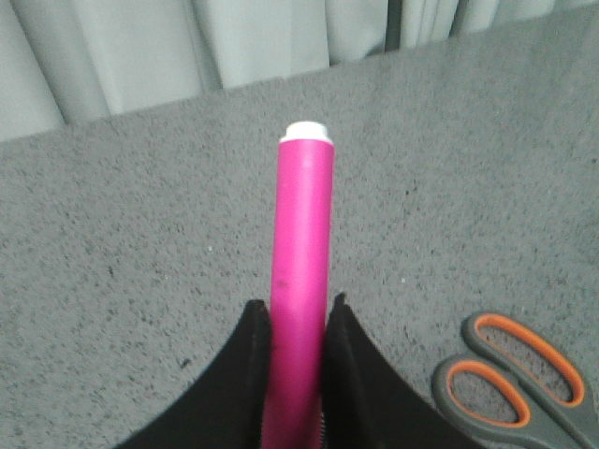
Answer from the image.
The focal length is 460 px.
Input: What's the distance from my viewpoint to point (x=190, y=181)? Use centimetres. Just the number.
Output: 37.2
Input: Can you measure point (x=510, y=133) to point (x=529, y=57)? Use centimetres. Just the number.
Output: 17.1
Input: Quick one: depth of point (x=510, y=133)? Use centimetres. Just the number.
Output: 43.9
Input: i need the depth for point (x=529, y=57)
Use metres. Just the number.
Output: 0.551
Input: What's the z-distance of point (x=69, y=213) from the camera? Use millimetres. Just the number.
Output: 342
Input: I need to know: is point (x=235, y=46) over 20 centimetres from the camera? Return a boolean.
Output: true
